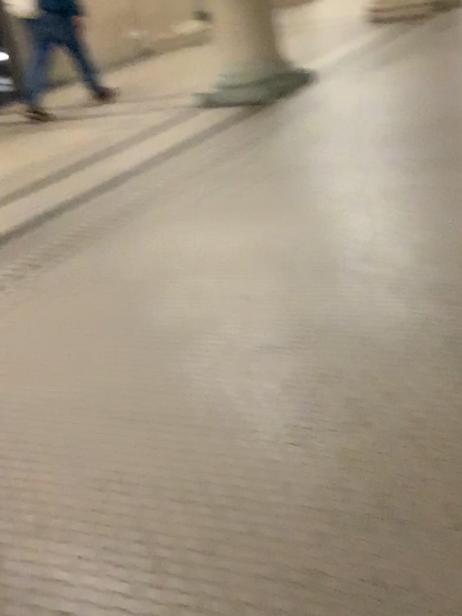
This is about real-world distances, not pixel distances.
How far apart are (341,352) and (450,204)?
130cm

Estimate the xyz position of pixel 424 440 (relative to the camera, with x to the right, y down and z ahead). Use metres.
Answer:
(0.46, 0.31, 2.24)

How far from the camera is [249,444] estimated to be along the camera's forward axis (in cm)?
239

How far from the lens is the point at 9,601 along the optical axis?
6.57 ft

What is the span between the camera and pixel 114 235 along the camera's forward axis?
14.1 ft

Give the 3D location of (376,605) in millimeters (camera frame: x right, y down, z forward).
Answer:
(271, 552, 1768)

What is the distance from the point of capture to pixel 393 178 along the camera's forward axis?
427cm

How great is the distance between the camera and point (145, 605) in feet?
6.23

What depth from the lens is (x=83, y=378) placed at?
9.62 feet

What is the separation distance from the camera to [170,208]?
14.8 feet

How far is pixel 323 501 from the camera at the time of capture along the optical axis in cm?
210

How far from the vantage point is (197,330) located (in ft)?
10.2

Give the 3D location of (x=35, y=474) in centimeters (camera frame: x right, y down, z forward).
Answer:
(-50, 43, 245)
